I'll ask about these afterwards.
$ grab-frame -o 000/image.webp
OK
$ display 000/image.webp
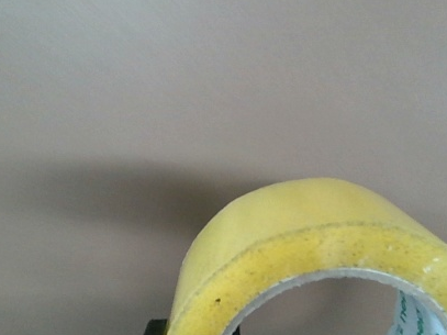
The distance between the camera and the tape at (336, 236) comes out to 0.12 metres.
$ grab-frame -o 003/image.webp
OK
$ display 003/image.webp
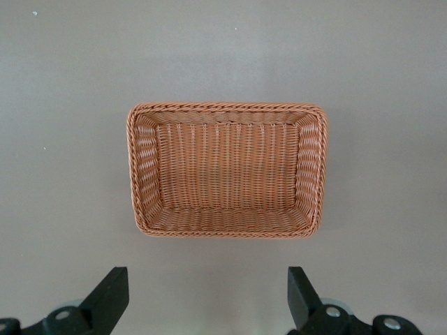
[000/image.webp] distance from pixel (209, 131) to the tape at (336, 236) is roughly 0.12 metres
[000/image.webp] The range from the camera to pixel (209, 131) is 0.23 metres.
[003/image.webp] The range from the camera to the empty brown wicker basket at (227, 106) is 0.45 metres.
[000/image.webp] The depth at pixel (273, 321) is 0.25 metres.
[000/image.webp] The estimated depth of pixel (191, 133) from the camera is 0.23 metres.
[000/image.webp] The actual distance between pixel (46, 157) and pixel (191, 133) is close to 0.08 metres.
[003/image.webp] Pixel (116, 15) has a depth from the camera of 0.48 metres.
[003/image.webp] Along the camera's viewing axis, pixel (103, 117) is 0.52 metres out.
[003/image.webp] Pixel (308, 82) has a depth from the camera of 0.50 metres.
